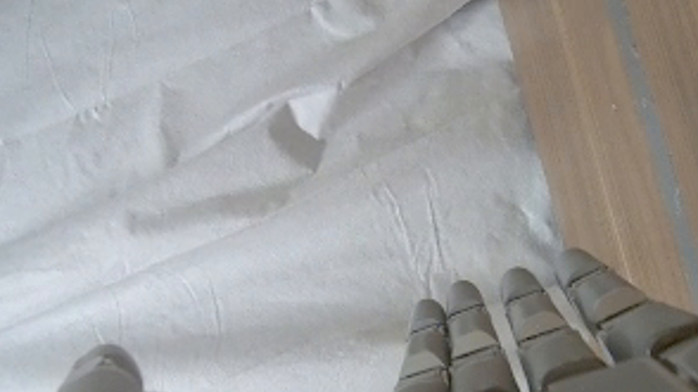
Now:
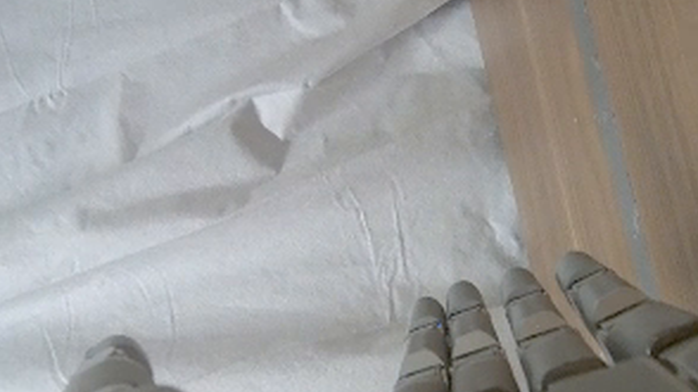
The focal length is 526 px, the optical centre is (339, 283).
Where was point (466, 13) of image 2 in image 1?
[493, 7]
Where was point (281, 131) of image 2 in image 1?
[316, 131]
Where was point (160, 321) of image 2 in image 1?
[206, 318]
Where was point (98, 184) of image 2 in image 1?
[144, 189]
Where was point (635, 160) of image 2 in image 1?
[675, 142]
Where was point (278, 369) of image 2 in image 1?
[322, 359]
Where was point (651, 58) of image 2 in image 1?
[691, 47]
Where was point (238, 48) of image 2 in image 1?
[272, 53]
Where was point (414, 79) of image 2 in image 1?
[444, 75]
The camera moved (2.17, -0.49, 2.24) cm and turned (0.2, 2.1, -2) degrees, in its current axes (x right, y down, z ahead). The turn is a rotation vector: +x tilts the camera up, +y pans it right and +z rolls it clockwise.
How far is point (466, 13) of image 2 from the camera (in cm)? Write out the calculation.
Match in image 1: (493, 7)
Lens distortion: small, but non-square pixels can throw off triangulation
Depth ≈ 55.4 cm
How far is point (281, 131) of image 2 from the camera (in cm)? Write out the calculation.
Match in image 1: (316, 131)
Lens distortion: small, but non-square pixels can throw off triangulation
Depth ≈ 57.5 cm
